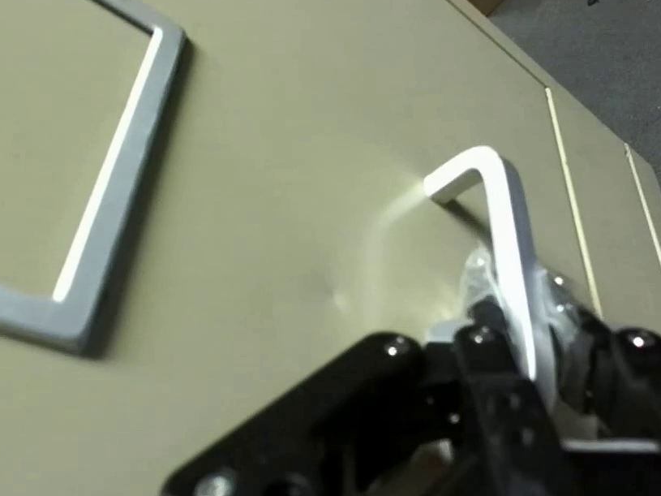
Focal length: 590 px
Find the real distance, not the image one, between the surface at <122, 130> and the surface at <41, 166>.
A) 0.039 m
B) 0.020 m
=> B) 0.020 m
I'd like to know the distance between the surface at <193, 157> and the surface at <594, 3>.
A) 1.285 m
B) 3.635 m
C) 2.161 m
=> C) 2.161 m
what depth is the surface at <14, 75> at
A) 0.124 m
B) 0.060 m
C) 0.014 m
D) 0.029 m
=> A) 0.124 m
